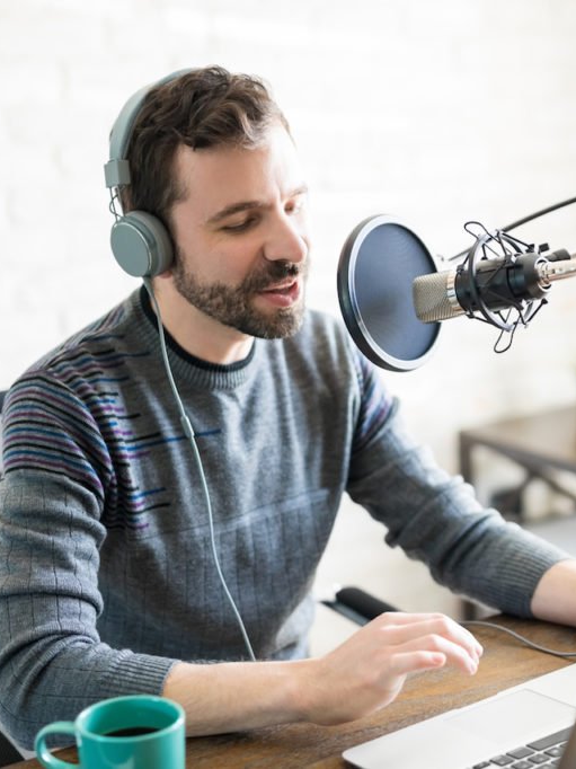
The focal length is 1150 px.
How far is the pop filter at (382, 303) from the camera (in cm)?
108.3
